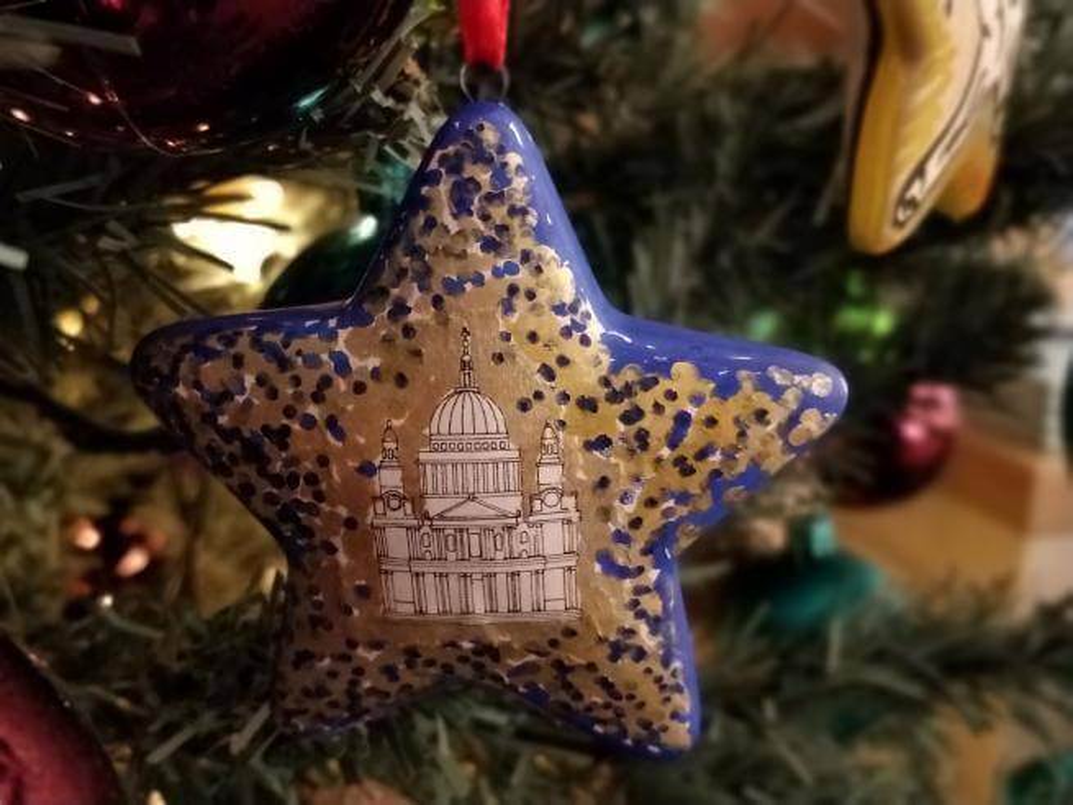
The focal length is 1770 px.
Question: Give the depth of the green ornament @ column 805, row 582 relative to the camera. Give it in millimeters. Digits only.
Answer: 456

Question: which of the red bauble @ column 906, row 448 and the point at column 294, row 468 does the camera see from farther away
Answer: red bauble @ column 906, row 448

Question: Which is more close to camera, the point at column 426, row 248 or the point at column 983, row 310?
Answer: point at column 426, row 248

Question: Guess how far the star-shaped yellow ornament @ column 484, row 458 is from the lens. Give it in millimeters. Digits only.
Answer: 266

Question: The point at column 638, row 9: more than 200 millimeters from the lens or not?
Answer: yes

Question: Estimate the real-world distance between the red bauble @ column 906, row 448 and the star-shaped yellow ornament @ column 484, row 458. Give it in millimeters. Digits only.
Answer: 238

